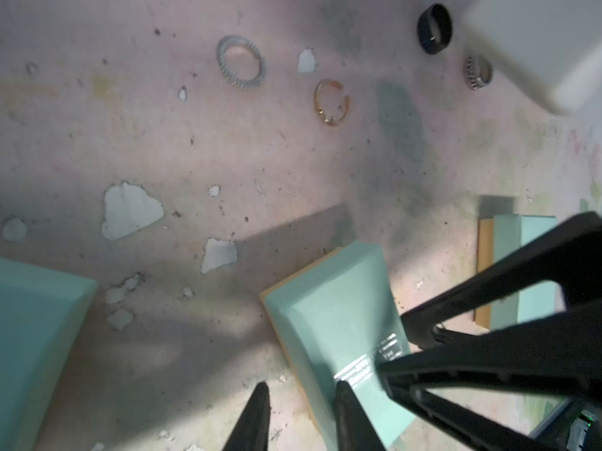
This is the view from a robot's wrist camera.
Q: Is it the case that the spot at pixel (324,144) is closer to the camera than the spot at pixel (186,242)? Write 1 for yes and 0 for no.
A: 0
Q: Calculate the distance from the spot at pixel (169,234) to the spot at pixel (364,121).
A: The spot at pixel (169,234) and the spot at pixel (364,121) sit about 10.9 centimetres from each other.
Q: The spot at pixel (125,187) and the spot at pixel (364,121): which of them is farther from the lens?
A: Between the spot at pixel (125,187) and the spot at pixel (364,121), the object deeper in the scene is the spot at pixel (364,121).
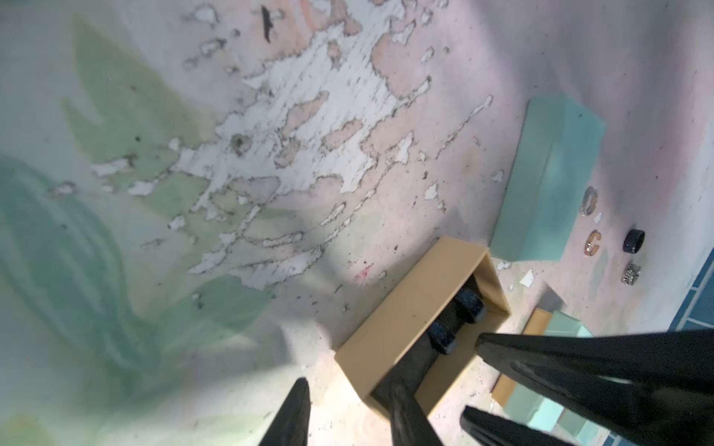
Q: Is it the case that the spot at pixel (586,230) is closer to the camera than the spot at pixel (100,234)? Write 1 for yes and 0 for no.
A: 0
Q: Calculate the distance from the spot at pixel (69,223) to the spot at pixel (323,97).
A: The spot at pixel (69,223) and the spot at pixel (323,97) sit about 7.5 centimetres from each other.
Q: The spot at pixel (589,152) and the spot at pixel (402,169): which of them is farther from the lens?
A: Between the spot at pixel (589,152) and the spot at pixel (402,169), the object deeper in the scene is the spot at pixel (589,152).
